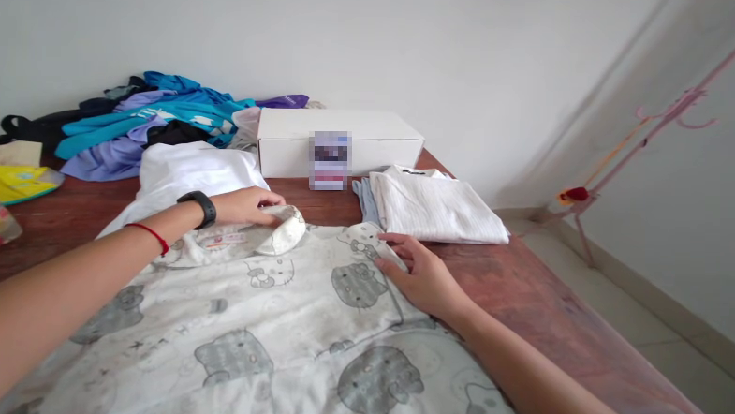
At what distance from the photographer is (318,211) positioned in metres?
0.53

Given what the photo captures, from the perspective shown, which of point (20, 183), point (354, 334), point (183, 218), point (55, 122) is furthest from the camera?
point (55, 122)

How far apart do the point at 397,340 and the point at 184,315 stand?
23.6 centimetres

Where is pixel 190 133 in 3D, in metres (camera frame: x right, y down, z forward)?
(-0.393, -0.211, 0.568)

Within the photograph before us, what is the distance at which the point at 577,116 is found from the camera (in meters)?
1.27

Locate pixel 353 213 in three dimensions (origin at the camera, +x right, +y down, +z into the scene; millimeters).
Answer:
(-28, 12, 540)

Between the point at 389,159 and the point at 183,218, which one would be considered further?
the point at 389,159

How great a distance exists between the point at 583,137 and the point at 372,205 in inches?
52.20

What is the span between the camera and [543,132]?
4.300 ft

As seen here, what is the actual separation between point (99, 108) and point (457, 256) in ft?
2.97

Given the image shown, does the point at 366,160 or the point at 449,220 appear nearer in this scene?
the point at 449,220

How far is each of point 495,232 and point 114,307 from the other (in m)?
0.51

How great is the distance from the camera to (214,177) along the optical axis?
20.03 inches

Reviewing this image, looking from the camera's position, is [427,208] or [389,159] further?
[389,159]

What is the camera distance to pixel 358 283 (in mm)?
417

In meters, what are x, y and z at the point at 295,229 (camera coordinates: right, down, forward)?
(-0.108, 0.043, 0.430)

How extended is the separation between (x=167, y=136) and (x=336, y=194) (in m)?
0.39

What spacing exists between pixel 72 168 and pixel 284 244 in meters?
0.52

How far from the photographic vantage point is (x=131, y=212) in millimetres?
411

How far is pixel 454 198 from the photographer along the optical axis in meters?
0.54

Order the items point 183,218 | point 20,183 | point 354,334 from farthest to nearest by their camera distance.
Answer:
point 20,183 → point 354,334 → point 183,218

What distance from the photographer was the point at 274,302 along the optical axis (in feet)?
1.18

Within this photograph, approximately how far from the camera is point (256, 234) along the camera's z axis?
439 millimetres
